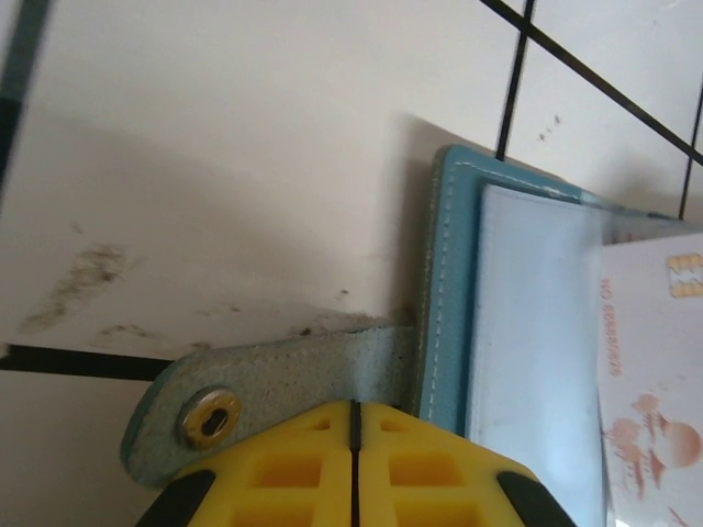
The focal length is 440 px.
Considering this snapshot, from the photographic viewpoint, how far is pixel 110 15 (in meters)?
0.069

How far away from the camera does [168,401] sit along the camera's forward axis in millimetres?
73

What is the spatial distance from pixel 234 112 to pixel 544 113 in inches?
3.47

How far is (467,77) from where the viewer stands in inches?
4.21

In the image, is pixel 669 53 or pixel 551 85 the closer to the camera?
pixel 551 85

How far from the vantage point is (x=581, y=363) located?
119mm

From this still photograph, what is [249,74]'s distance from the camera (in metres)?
0.080

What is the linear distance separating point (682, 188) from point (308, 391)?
0.541 ft

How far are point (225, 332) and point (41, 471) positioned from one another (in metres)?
0.035

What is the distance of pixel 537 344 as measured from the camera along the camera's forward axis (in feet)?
0.359

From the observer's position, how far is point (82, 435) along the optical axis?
0.231ft

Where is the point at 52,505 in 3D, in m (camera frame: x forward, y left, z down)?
(0.069, 0.048, 0.038)

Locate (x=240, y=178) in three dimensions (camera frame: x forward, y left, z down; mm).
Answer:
(81, 20, -16)

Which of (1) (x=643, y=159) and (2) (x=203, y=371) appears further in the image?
(1) (x=643, y=159)

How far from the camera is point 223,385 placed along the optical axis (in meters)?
0.077

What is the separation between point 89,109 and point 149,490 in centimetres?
6.5

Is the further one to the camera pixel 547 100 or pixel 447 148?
pixel 547 100
